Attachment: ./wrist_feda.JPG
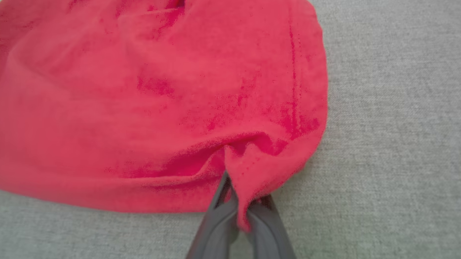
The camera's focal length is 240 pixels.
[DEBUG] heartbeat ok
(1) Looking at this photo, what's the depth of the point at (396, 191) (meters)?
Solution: About 0.094 m
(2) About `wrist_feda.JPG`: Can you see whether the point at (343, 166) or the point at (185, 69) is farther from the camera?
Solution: The point at (185, 69)
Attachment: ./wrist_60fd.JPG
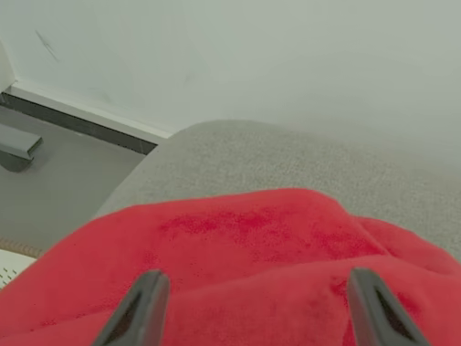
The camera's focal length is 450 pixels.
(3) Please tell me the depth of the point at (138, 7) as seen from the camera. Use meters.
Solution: About 0.636 m
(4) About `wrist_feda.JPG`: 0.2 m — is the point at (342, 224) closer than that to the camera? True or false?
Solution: True
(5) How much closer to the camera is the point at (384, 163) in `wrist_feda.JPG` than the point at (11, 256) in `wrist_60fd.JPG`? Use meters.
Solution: 0.407 m
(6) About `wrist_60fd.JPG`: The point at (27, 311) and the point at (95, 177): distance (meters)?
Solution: About 0.625 m
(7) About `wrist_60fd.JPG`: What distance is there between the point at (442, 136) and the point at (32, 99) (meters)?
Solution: About 0.691 m
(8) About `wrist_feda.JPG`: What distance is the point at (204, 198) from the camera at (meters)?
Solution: About 0.104 m
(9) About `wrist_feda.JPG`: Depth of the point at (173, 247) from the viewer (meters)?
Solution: About 0.100 m
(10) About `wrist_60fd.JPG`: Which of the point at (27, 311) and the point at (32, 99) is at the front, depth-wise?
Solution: The point at (27, 311)
